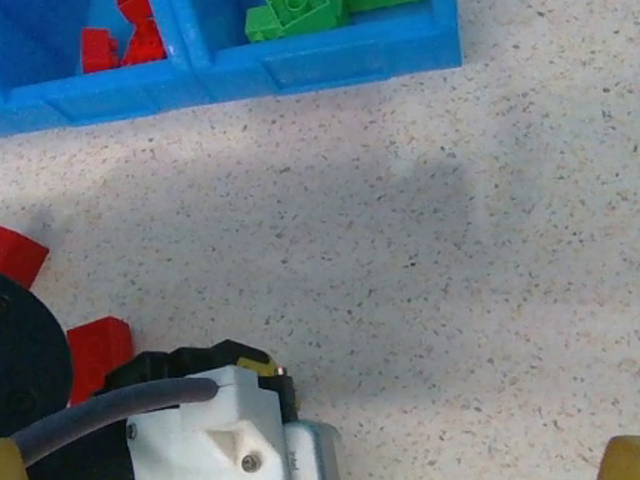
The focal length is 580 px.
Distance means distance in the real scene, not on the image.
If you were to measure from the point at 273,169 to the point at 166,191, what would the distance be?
0.076 metres

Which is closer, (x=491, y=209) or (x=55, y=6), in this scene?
(x=491, y=209)

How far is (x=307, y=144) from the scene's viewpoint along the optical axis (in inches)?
14.51

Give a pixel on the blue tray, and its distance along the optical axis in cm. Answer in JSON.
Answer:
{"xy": [328, 58], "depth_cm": 32.5}

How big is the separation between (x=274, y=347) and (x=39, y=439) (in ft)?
0.670

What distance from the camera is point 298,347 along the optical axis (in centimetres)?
31.9

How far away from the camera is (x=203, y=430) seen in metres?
0.181

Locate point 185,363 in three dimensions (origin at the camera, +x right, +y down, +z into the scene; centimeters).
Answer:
(-5.3, 4.9, 22.8)

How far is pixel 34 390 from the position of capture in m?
0.135

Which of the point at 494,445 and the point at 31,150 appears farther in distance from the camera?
the point at 31,150

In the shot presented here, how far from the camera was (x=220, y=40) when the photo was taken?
1.145 feet

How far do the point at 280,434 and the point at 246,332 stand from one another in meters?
0.156

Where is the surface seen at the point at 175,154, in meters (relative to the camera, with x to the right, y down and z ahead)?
(-0.099, -0.058, 0.396)

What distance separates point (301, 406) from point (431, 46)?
20.5 centimetres

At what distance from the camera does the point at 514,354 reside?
287 mm

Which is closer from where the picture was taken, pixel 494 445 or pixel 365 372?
pixel 494 445

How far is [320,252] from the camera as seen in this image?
337 mm

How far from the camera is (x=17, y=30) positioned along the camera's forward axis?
0.393 m
